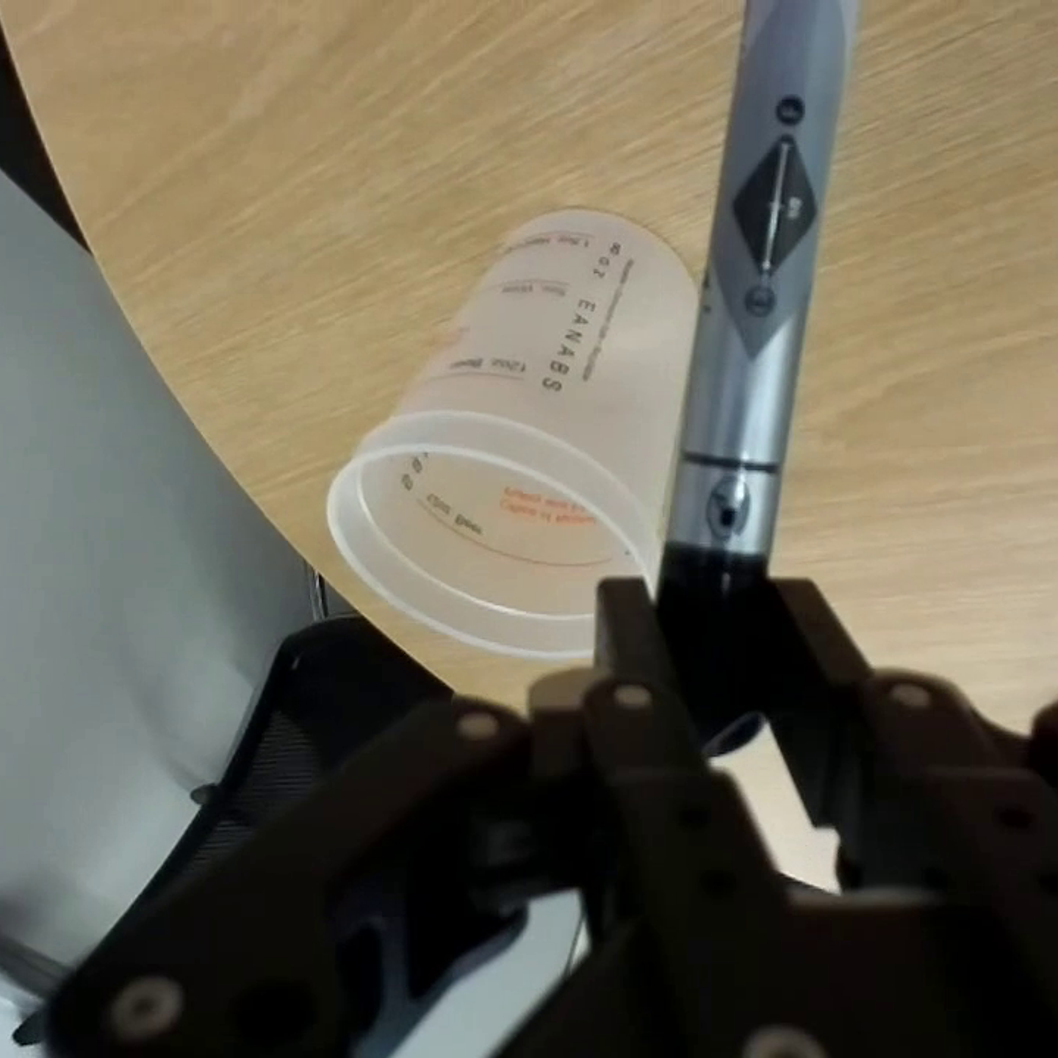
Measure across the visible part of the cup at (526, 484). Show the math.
Physical size ≈ 13.2 cm
Opposite edges: (427, 623), (683, 266)
Apparent size = √((683 − 427)² + (623 − 266)²) = 439 px
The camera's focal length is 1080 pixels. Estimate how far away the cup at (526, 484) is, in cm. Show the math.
Distance = focal length × physical size / apparent size = 1080 × 13.2 / 439 = 32.5 cm
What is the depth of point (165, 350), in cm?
44.7
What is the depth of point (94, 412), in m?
1.40
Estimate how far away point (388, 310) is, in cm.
38.8
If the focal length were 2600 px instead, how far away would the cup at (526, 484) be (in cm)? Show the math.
Distance = focal length × physical size / apparent size = 2600 × 13.2 / 439 = 78.2 cm
